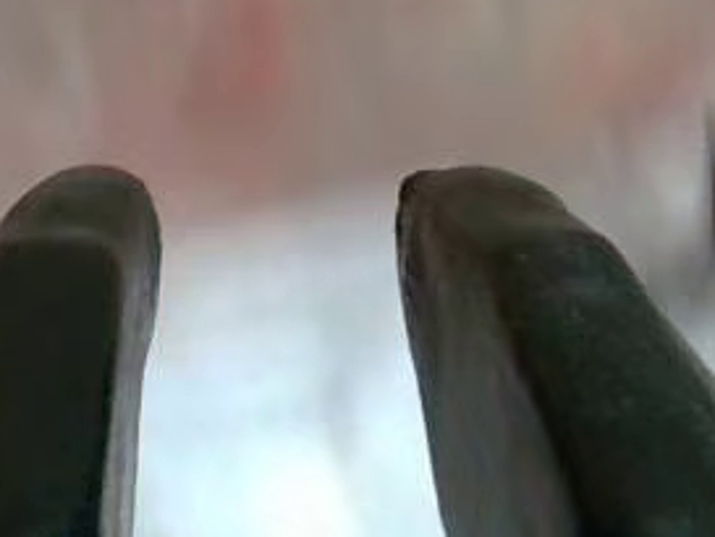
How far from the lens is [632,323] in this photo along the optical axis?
69 mm

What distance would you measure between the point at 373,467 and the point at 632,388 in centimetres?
70.1

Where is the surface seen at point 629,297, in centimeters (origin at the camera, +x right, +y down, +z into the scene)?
(1.7, 0.2, 7.2)

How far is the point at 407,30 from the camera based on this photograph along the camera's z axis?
41.0 cm

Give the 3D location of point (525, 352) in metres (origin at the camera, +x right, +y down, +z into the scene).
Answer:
(0.010, 0.005, 0.067)

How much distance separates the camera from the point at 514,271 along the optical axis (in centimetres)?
7.4

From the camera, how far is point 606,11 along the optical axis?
0.466m

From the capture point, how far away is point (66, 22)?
12.56 inches

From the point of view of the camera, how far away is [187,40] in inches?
14.01

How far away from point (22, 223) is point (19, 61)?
0.896 feet

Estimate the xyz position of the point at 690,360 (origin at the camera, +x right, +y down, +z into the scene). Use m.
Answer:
(0.020, 0.006, 0.068)

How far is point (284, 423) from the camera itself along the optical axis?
747 millimetres

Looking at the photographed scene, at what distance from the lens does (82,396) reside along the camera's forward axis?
61mm

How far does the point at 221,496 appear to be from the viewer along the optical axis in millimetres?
717
